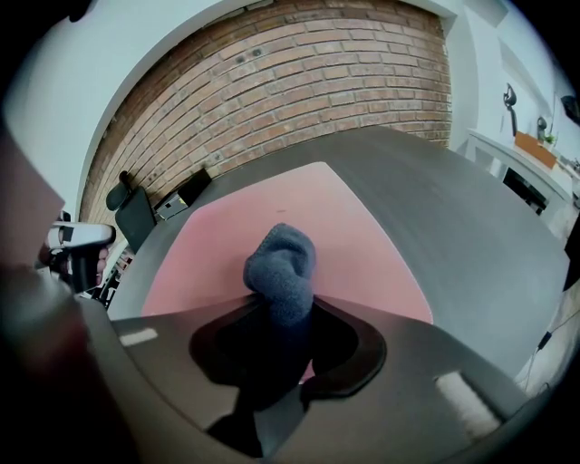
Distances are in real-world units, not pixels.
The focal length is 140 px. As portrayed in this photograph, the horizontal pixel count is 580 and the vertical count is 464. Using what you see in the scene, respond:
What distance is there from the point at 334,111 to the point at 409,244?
645 mm

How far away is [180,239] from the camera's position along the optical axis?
307 mm

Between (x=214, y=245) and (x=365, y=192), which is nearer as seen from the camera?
(x=365, y=192)

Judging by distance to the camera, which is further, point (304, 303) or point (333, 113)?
point (333, 113)

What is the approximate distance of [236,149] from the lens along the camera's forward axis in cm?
57.8

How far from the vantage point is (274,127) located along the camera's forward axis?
525 mm

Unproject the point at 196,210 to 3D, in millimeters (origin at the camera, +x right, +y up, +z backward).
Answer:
(-323, 60, -411)

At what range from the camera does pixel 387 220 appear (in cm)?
15.6

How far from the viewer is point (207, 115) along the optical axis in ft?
1.483

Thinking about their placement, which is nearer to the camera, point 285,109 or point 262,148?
point 285,109

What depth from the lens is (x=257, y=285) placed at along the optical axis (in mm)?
94

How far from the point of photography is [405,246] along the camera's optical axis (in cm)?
12.5

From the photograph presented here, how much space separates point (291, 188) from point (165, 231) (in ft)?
1.655

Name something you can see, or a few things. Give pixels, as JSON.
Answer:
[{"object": "red brick wall", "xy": [299, 82]}]

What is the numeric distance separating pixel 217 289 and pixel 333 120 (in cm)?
72.5

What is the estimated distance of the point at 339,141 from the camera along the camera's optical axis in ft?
1.426

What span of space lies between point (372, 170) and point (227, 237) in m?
0.314

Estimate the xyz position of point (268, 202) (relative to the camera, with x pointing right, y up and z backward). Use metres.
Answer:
(-0.046, 0.053, -0.275)
